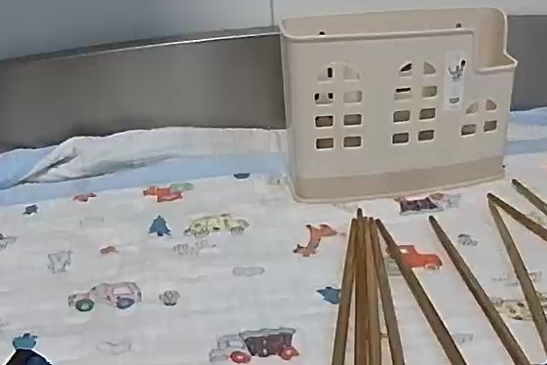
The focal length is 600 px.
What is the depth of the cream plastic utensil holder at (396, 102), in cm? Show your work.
True span ≈ 15.4 cm
Opposite edges: (395, 11), (409, 192)
Span in pixels = sqrt((409 - 395)^2 + (192 - 11)^2) = 182 px
Distance from the camera = focal length * true span / span in pixels = 600 * 15.4 / 182 = 50.8 cm
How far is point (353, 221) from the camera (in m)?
0.47
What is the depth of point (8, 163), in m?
0.55
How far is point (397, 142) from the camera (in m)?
0.48
